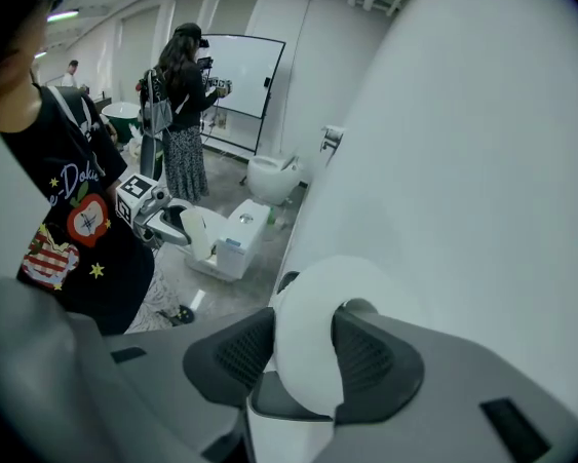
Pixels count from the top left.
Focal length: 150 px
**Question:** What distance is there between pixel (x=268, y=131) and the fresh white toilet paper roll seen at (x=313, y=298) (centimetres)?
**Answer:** 224.4 cm

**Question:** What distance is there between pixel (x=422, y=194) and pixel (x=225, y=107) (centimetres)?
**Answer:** 226.7 cm

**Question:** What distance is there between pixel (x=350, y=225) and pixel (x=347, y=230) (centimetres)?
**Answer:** 1.3 cm

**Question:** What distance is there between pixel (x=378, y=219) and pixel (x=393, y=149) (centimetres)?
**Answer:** 13.5 cm

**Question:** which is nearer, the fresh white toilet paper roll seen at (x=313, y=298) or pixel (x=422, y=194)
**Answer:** The fresh white toilet paper roll seen at (x=313, y=298), it seems.

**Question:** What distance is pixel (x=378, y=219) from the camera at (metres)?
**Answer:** It's roughly 0.203 m from the lens.

